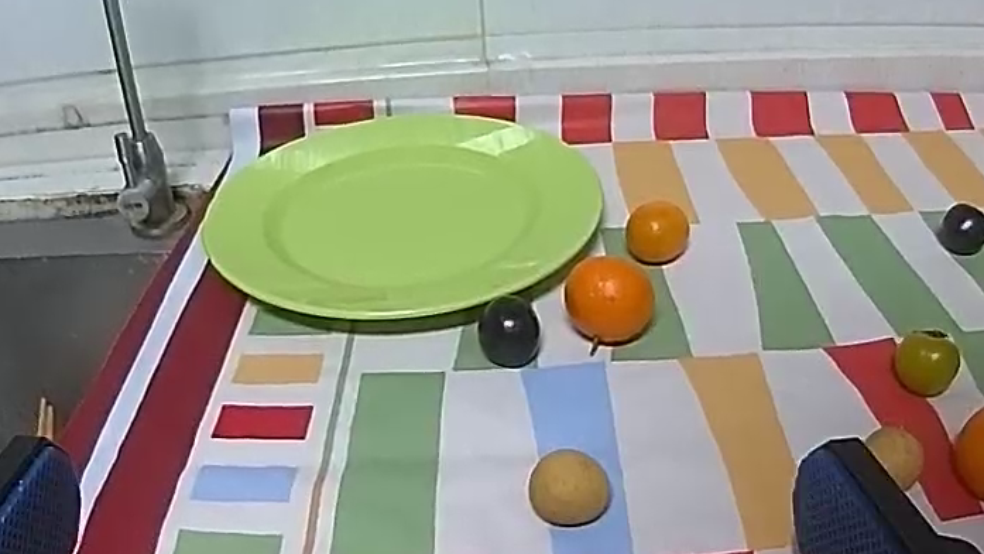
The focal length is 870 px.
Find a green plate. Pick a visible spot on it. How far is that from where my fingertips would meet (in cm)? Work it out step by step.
Where the fingertips would meet: at (435, 423), depth ≈ 13.1 cm
Green plate: at (387, 215), depth ≈ 48.4 cm
Ahead = object depth − fingertip depth = 48.4 − 13.1 = 35.3 cm
Right of the fingertips ≈ -2.7 cm
Down from the fingertips ≈ -2.4 cm
Straight-line distance = √(ahead² + right² + down²) = √(35.3² + (-2.7)² + (-2.4)²) = 35.5 cm
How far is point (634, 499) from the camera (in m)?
0.298
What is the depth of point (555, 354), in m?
0.375
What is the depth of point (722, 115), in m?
0.566
